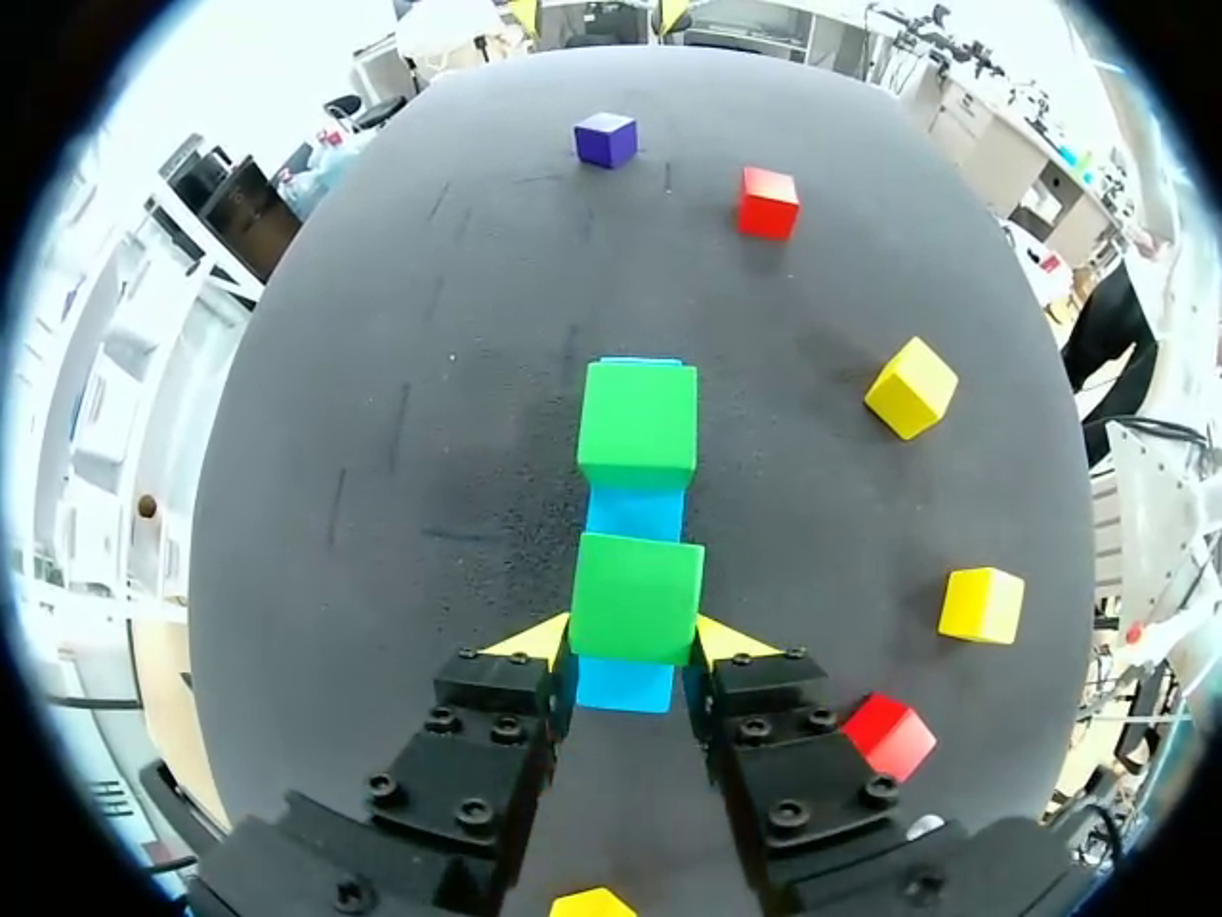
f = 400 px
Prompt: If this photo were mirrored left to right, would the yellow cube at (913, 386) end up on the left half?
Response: yes

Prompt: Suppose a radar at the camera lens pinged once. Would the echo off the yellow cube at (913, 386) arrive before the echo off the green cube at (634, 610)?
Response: no

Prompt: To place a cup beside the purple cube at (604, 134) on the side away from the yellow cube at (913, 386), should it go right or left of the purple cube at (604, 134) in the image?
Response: left

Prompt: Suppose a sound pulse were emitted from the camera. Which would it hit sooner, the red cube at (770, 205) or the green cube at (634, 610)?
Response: the green cube

